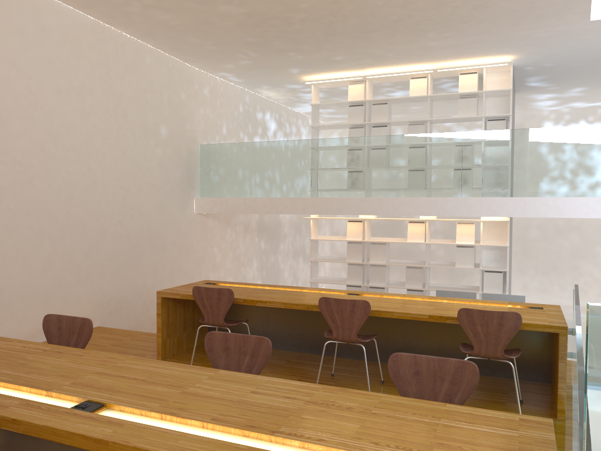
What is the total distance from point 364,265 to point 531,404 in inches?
173

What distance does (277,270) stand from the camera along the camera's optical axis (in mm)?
10008

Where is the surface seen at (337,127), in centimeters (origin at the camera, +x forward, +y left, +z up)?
(804, -57, 151)

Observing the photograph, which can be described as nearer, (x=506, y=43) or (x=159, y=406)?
(x=159, y=406)

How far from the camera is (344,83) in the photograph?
26.1ft

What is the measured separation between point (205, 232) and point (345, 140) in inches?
100

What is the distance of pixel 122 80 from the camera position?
6.06m

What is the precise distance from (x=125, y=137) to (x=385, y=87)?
14.4 feet

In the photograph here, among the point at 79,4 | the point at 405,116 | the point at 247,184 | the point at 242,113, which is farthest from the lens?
the point at 405,116

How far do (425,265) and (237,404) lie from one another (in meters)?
5.85

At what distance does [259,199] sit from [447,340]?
352 cm

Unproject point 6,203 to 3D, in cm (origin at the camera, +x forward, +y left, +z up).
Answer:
(473, 268, 20)

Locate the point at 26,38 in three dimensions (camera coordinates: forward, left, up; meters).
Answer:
(4.89, 2.57, 1.76)

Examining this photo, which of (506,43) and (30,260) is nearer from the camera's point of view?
(30,260)

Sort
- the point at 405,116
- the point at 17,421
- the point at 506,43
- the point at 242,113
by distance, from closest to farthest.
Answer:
the point at 17,421 → the point at 506,43 → the point at 242,113 → the point at 405,116

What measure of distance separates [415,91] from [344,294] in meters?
4.06

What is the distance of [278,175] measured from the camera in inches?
277

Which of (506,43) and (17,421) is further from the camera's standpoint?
(506,43)

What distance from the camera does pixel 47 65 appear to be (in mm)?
5106

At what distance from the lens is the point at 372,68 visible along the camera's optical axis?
24.2 feet

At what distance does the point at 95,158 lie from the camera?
570cm

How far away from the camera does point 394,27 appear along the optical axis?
228 inches

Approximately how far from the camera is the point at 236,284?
4916 mm
